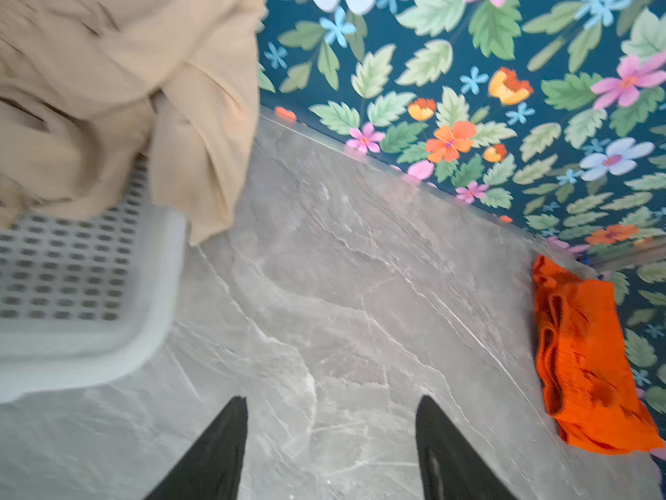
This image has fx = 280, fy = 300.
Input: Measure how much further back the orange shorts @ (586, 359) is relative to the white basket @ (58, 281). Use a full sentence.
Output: Along the depth axis, the orange shorts @ (586, 359) lie beyond the white basket @ (58, 281) by 28.1 cm.
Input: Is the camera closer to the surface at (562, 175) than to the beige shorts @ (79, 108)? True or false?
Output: false
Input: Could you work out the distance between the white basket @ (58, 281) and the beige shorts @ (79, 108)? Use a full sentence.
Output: The beige shorts @ (79, 108) lie at a distance from the white basket @ (58, 281) of about 13.7 cm.
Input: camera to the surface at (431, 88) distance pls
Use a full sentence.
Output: Seen from the camera, the surface at (431, 88) lies at a depth of 38.5 cm.
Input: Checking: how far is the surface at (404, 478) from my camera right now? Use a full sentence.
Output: The distance between the camera and the surface at (404, 478) comes out to 31.3 cm.
